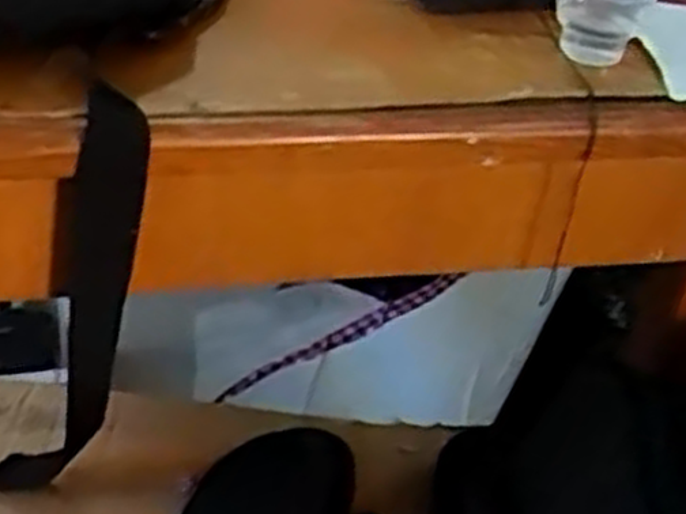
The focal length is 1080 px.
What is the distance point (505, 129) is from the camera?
0.557 m

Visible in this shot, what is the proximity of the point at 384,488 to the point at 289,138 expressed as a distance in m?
0.274

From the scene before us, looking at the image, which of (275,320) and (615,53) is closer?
(615,53)

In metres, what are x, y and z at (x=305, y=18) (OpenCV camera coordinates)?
(-0.023, -0.144, 0.656)

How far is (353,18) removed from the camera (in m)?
0.643

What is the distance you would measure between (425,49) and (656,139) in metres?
0.136

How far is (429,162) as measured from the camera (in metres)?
0.559

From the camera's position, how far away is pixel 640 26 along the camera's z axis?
0.604 metres

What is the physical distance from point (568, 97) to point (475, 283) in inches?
19.00

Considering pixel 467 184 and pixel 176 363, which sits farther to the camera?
pixel 176 363

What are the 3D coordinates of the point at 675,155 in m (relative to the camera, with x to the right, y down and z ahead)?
(0.184, -0.056, 0.597)

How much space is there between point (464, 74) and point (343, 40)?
0.090 meters

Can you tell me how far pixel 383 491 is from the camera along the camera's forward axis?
27.39 inches

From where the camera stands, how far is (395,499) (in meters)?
0.673

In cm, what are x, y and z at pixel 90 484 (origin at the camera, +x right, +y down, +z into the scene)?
(-15.9, 14.4, 68.2)

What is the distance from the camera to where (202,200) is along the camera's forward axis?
551 millimetres

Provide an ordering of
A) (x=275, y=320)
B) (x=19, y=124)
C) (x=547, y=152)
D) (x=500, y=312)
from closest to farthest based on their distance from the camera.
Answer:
(x=19, y=124)
(x=547, y=152)
(x=500, y=312)
(x=275, y=320)

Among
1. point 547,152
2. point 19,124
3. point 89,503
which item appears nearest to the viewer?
point 19,124

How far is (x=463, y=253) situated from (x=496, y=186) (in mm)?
56

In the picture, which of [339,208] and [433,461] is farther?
[433,461]

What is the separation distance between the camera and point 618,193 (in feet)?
1.983

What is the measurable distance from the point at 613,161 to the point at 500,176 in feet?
0.212

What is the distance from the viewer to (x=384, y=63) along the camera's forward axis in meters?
0.612
